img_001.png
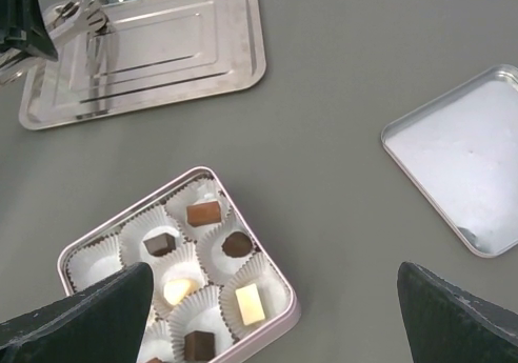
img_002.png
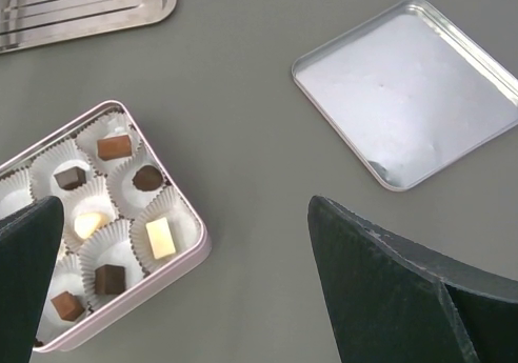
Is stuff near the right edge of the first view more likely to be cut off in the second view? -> No.
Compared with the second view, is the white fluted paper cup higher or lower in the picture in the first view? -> Lower.
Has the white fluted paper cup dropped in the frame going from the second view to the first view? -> Yes.
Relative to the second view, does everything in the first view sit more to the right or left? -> Right.
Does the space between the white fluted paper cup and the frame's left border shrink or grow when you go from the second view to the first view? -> Grow.
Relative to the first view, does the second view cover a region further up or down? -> Down.
